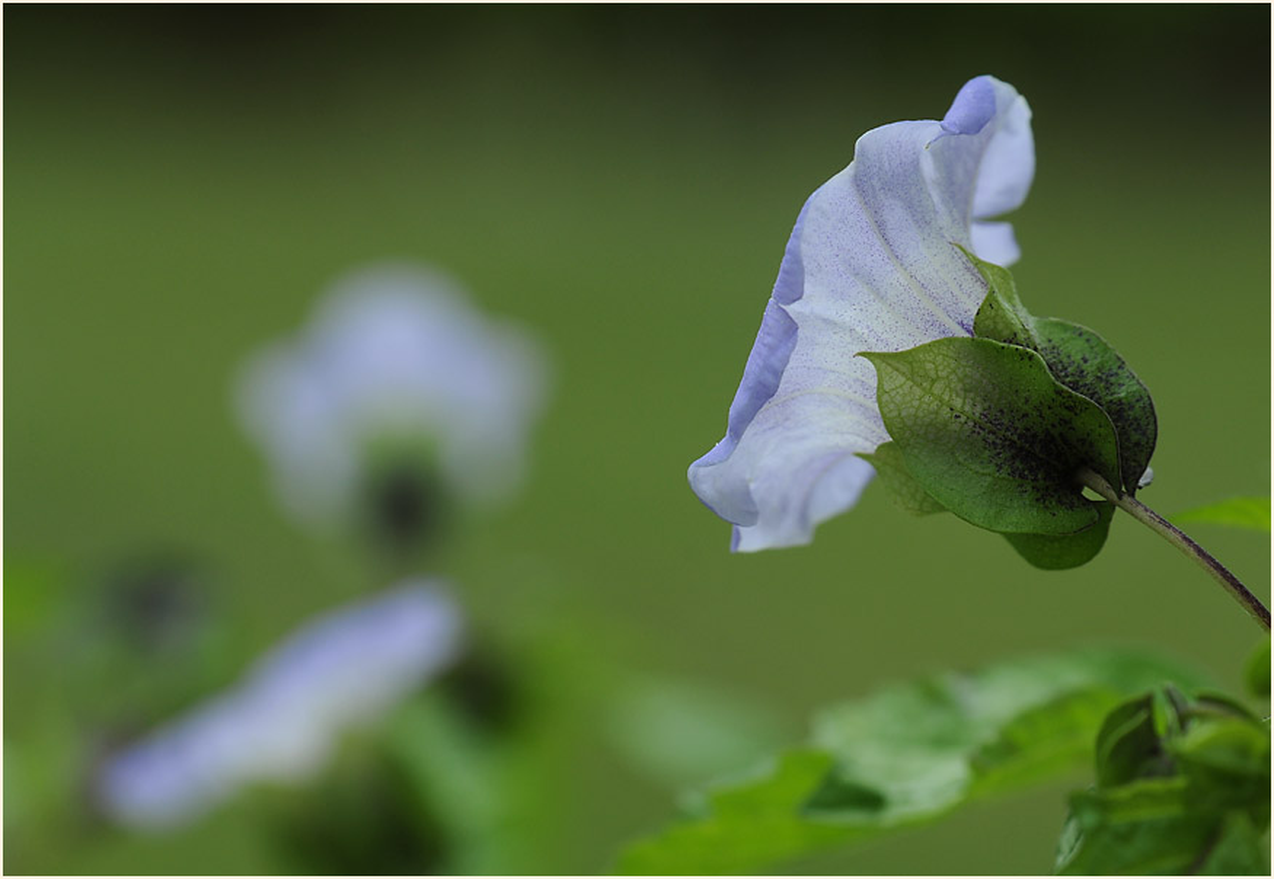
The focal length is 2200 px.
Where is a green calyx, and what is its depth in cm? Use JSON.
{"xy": [1014, 428], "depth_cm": 13.2}
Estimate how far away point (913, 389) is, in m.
0.13
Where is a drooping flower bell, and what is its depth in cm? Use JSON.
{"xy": [864, 303], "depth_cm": 13.3}
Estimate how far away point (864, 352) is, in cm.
13.1
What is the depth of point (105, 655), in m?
0.26
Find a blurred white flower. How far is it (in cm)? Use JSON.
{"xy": [287, 706], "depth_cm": 21.8}
